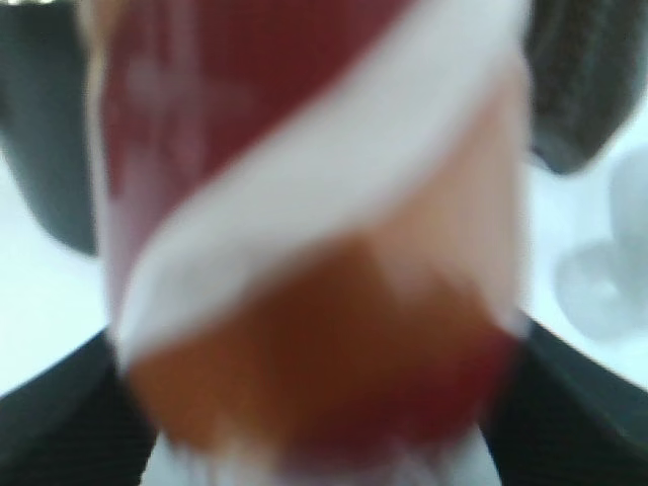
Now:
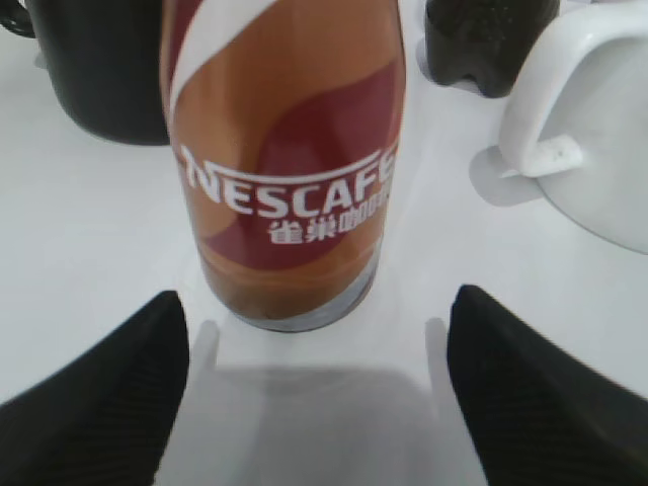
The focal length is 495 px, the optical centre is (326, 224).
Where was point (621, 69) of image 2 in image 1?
out of view
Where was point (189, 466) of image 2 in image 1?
out of view
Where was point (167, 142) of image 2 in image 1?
hidden
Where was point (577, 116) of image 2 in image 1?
out of view
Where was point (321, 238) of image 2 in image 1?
out of view
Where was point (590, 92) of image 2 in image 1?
out of view
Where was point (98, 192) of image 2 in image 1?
hidden
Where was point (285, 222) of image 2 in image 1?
out of view
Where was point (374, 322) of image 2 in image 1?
out of view
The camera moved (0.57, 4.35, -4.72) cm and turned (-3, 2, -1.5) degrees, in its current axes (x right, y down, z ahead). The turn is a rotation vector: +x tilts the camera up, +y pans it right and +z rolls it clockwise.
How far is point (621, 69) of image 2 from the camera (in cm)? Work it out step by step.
Same point in image 1: out of view, so can't triangulate
Estimated depth ≈ 15.1 cm
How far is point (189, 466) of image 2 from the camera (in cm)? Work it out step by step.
Same point in image 1: out of view, so can't triangulate
Estimated depth ≈ 12.4 cm
